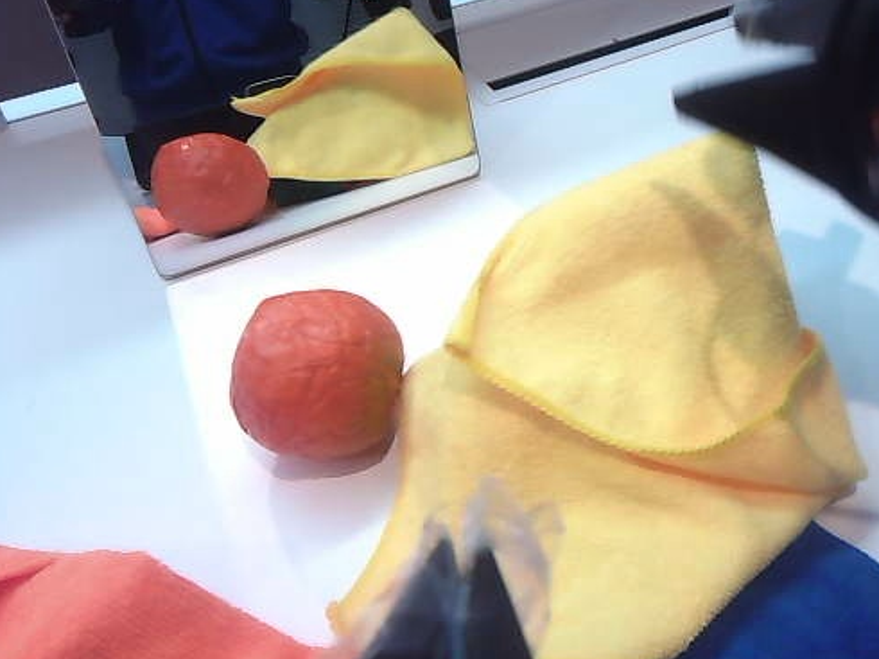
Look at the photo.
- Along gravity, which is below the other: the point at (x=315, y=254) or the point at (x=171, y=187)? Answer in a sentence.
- The point at (x=315, y=254) is lower.
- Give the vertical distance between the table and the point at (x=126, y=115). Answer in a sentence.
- Its height is 8.5 cm.
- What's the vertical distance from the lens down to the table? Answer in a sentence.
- The camera is at 31.0 cm.
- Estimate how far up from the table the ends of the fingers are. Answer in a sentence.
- I'd estimate 21.9 cm.
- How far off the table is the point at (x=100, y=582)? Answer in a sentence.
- Its height is 5.5 cm.
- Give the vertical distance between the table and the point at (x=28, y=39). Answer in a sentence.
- Its height is 5.8 cm.
